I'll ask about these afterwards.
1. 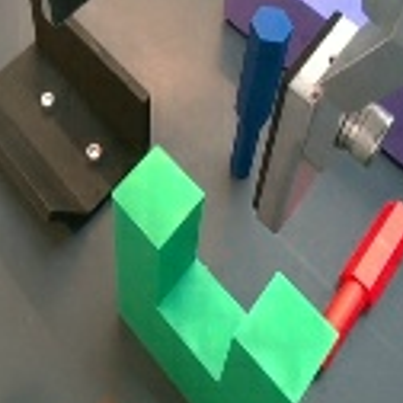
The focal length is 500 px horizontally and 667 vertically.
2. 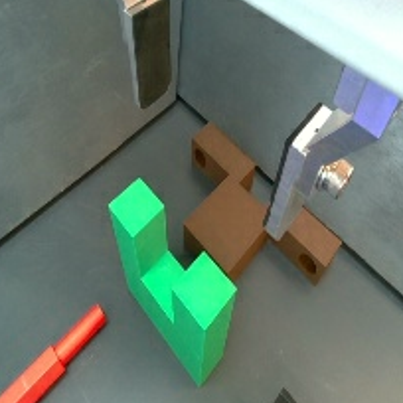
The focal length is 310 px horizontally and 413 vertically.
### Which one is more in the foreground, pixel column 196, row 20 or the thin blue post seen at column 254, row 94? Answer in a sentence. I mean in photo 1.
For pixel column 196, row 20 versus the thin blue post seen at column 254, row 94, closer to the camera is the thin blue post seen at column 254, row 94.

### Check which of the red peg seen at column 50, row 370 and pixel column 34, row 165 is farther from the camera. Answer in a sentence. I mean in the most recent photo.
Of the red peg seen at column 50, row 370 and pixel column 34, row 165, the more distant from the viewpoint is pixel column 34, row 165.

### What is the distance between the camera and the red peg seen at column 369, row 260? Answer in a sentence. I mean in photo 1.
In camera coordinates, the red peg seen at column 369, row 260 has a depth of 31.4 centimetres.

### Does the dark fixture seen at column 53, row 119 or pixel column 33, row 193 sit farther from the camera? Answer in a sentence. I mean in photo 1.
Of the dark fixture seen at column 53, row 119 and pixel column 33, row 193, the one farther from the camera is the dark fixture seen at column 53, row 119.

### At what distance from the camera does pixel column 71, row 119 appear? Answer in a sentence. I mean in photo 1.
Pixel column 71, row 119 is at a depth of 35.1 centimetres.

